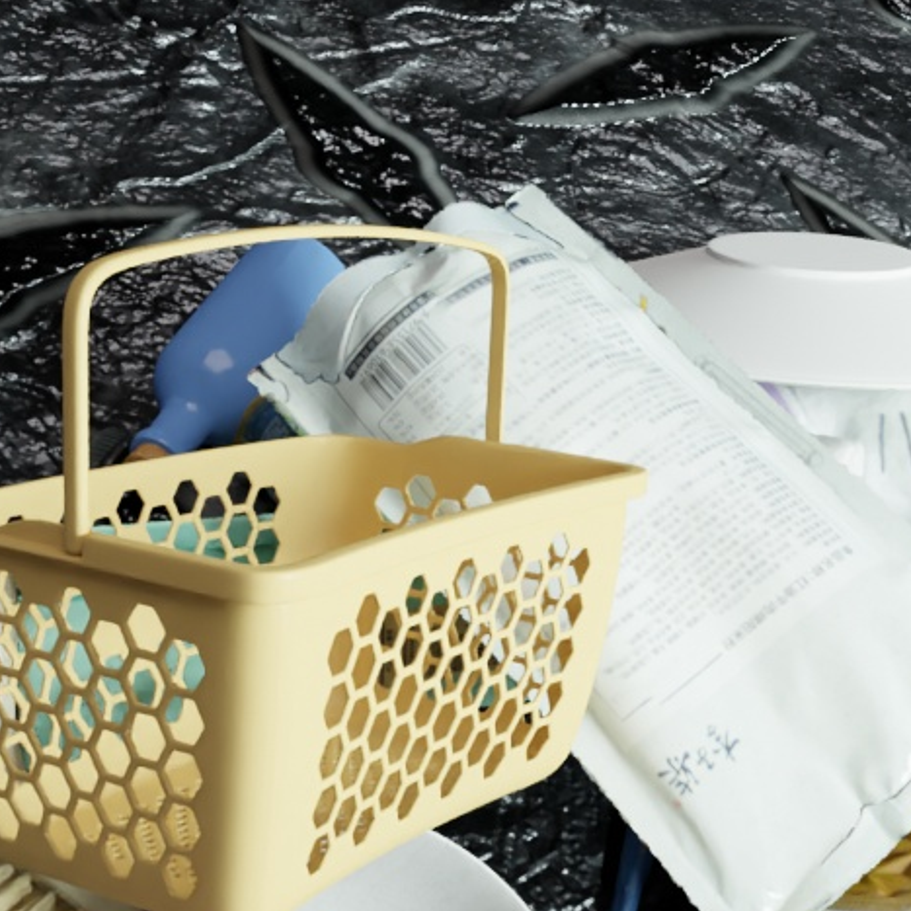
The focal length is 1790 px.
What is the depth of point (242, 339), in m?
0.673
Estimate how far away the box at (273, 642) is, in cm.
61.6
